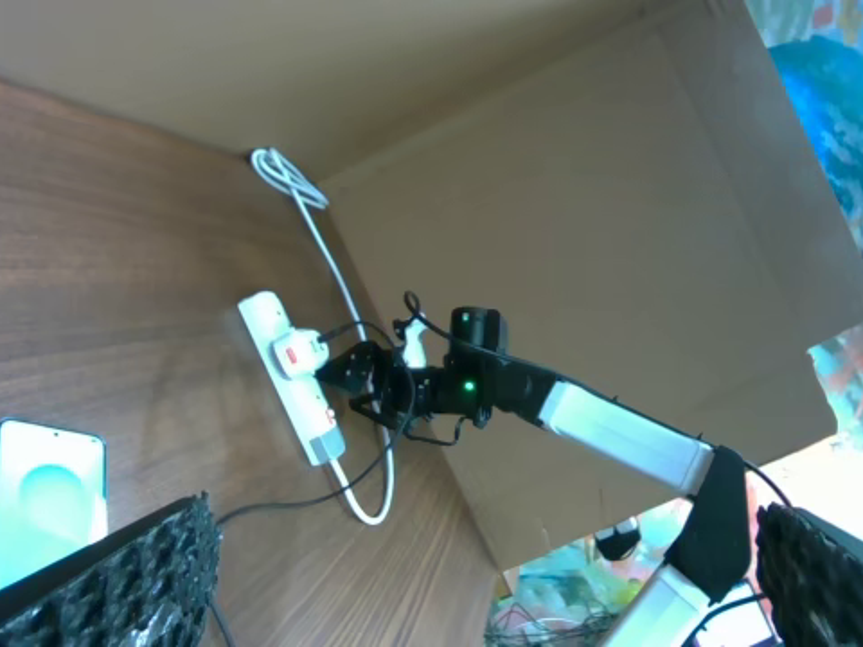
Forward gap along the tool axis between gripper tips and the phone near 42,513? Use cm. Tell me briefly.
That'd be 18.4 cm.

what sideways move puts the gripper in line with the phone near 42,513? Use cm. Tell me briefly.
Maybe 26.9 cm left.

